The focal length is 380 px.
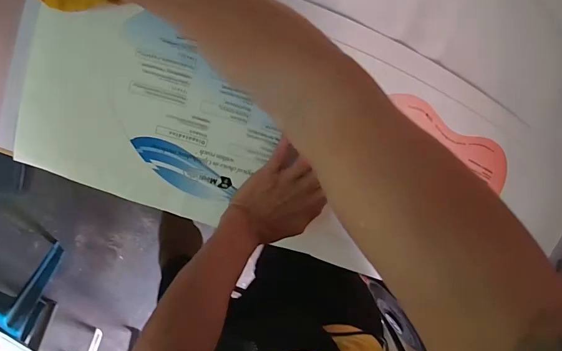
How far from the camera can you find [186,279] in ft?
1.14

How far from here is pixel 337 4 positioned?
42.0cm

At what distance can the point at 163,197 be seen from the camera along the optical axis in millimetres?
478

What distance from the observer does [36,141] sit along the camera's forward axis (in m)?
0.42

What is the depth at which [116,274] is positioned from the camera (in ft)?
4.65

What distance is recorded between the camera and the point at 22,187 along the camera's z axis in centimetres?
118.5

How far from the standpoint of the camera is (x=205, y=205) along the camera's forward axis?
49.5 centimetres

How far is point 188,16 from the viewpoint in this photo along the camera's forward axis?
0.28 meters

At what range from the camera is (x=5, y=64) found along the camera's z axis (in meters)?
0.37
